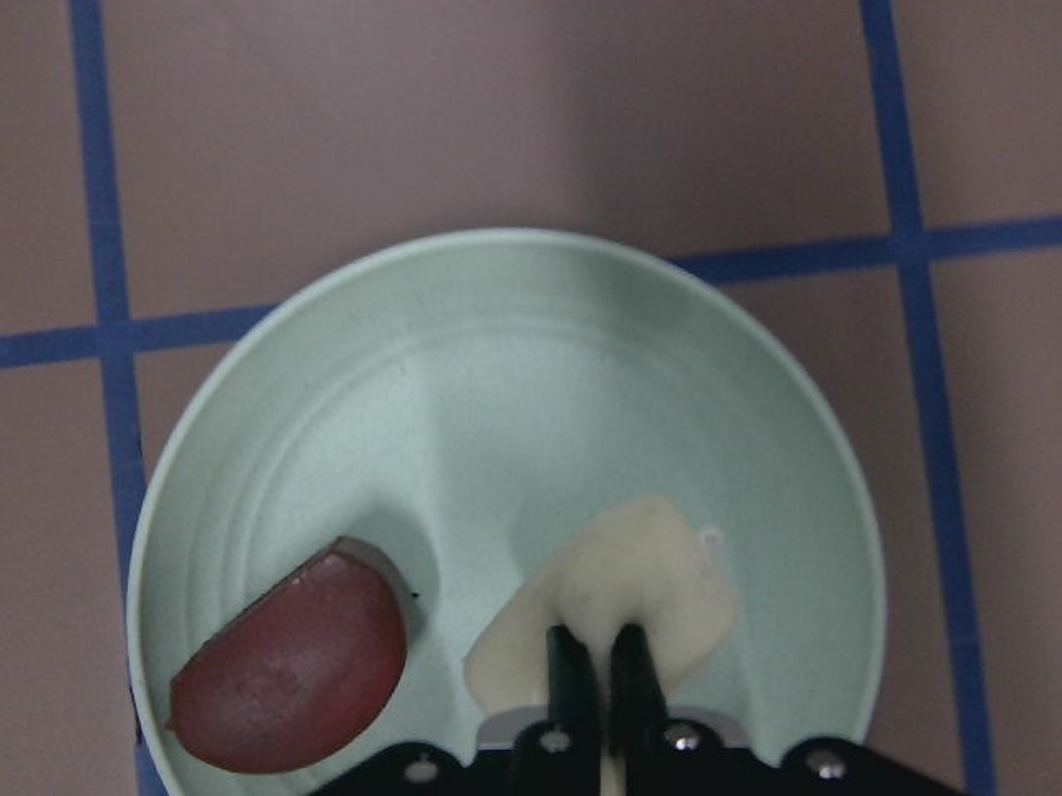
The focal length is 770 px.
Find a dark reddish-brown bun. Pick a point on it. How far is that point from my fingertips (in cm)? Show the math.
Where the fingertips would meet: at (594, 676), depth ~ 16.0 cm
Dark reddish-brown bun: at (292, 670), depth ~ 18.6 cm
Ahead = object depth - fingertip depth = 18.6 - 16.0 = 2.6 cm
Right of the fingertips ~ -7.1 cm
Down from the fingertips ~ 0.8 cm
Total distance = sqrt(ahead**2 + right**2 + down**2) = sqrt(2.6**2 + (-7.1)**2 + 0.8**2) = 7.6 cm
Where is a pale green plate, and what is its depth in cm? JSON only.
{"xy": [498, 383], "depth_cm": 22.4}
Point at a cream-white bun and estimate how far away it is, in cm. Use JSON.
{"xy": [639, 579], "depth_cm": 20.3}
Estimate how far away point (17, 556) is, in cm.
22.2
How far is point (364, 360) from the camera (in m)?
0.221
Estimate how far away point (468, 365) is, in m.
0.224
